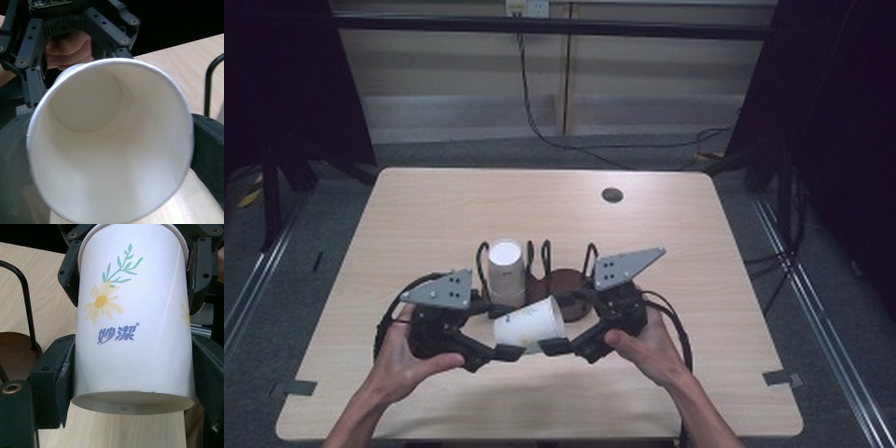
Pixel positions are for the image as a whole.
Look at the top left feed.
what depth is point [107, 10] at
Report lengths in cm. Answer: ~16.7 centimeters
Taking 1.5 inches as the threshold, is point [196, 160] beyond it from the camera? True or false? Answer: True
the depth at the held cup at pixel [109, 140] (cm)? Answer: ~13.7 centimeters
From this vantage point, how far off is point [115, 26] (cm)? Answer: ~15.7 centimeters
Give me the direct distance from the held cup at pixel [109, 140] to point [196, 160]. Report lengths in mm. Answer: ~61 millimeters
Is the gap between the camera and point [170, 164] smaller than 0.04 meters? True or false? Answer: False
